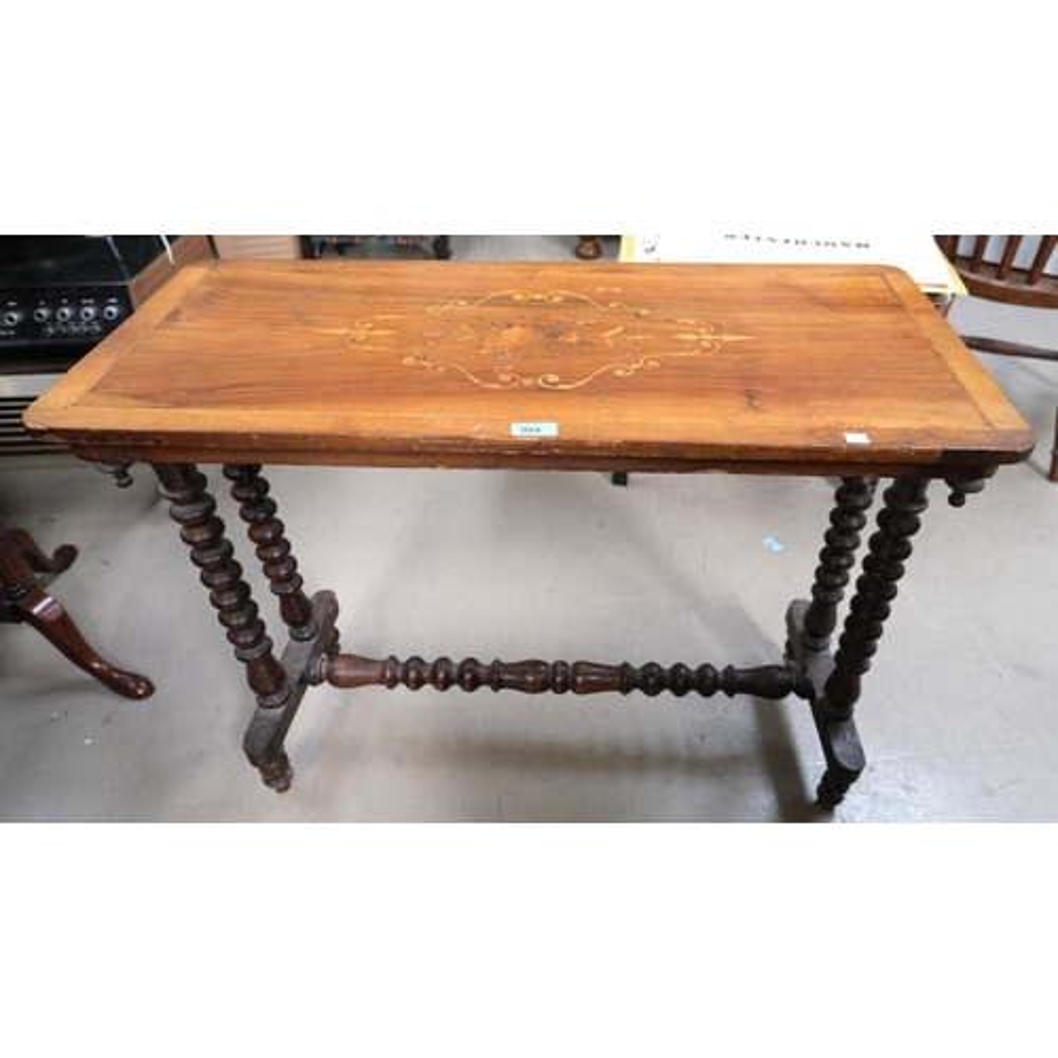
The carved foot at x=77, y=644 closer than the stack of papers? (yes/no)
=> yes
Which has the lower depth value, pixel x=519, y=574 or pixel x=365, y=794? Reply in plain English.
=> Checking pixel x=519, y=574 against pixel x=365, y=794, the one with less depth is pixel x=365, y=794.
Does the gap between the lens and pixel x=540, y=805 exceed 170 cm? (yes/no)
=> no
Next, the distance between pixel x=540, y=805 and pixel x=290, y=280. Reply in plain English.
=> As the crow flies, pixel x=540, y=805 to pixel x=290, y=280 is 61.0 cm.
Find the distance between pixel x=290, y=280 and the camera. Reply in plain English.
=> The depth of pixel x=290, y=280 is 96.2 cm.
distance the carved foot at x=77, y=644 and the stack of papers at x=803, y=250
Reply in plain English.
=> The Euclidean distance from the carved foot at x=77, y=644 to the stack of papers at x=803, y=250 measures 108.1 cm.
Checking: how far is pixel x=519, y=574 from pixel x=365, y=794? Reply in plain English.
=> The segment joining pixel x=519, y=574 and pixel x=365, y=794 has a length of 38.6 cm.
